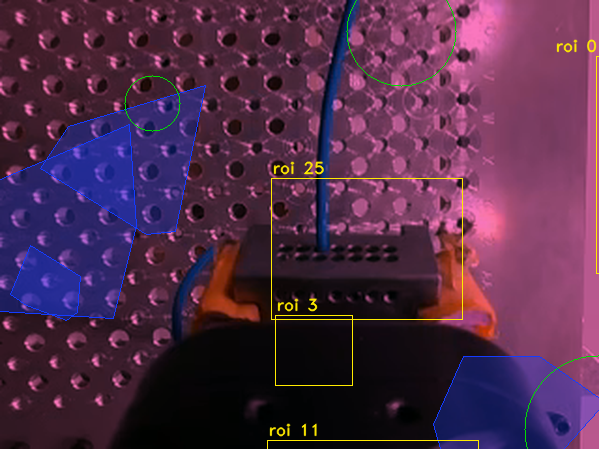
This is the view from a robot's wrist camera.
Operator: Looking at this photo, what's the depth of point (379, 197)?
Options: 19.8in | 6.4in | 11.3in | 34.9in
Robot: 11.3in
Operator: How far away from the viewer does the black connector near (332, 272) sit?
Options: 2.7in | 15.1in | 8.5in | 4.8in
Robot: 4.8in
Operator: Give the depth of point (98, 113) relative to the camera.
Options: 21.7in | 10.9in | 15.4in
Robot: 10.9in
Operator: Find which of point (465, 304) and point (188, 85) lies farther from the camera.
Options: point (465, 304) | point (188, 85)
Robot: point (188, 85)
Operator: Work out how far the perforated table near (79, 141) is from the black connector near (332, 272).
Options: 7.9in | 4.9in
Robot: 7.9in
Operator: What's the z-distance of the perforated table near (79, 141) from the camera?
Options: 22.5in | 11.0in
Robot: 11.0in
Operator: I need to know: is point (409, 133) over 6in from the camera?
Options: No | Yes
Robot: Yes
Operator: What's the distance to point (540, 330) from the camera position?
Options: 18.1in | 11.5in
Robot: 11.5in
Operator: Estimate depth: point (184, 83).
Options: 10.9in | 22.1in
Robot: 10.9in
